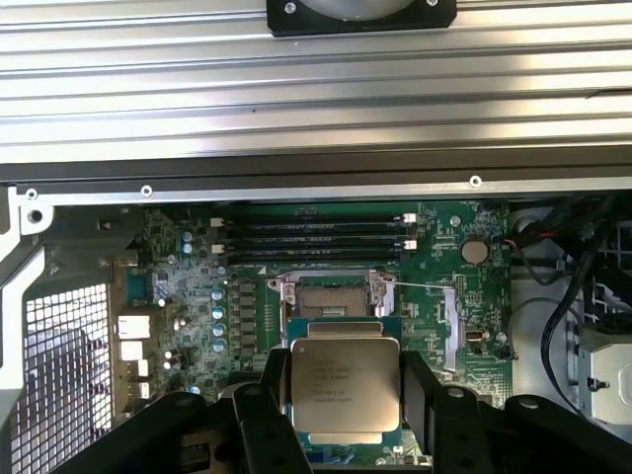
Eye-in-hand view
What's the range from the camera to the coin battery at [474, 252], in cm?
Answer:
The coin battery at [474, 252] appears at a camera distance of 30.6 cm.
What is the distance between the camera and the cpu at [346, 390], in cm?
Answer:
Relative to the camera, the cpu at [346, 390] sits at a depth of 13.5 cm.
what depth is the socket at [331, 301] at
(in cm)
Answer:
The range from the camera to the socket at [331, 301] is 30.8 cm.
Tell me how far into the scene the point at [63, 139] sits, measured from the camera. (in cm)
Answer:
The point at [63, 139] appears at a camera distance of 33.7 cm.
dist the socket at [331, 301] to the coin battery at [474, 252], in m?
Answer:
The estimated distance from the coin battery at [474, 252] to the socket at [331, 301] is 0.120 m.
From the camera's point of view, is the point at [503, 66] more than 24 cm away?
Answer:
Yes.
